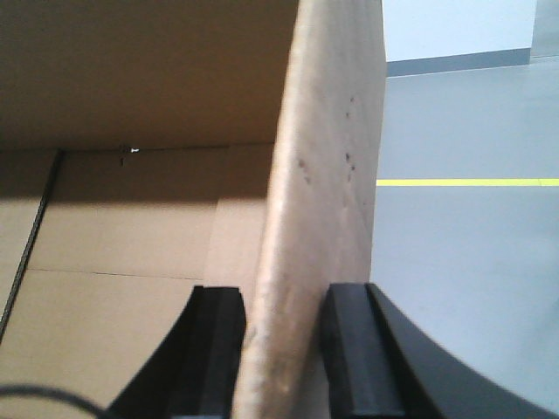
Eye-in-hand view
Operator: Along the viewing direction, how far away is the spot at (x=145, y=176) (m)?
Robot: About 0.402 m.
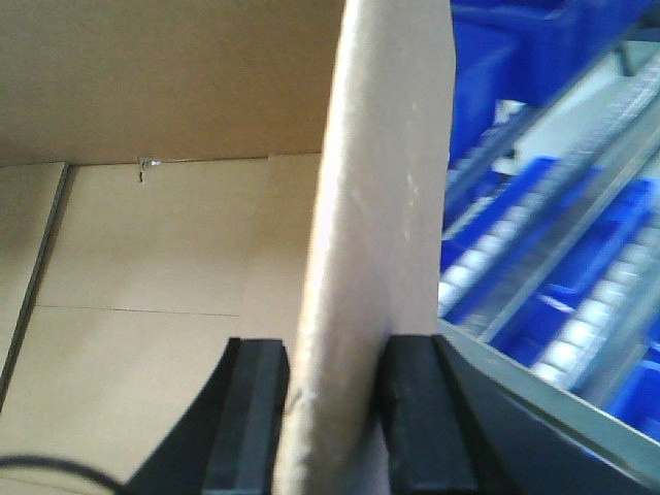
Operator: Along the viewing direction, how far away is the spot at (x=36, y=333) (m)?
Robot: About 0.401 m.
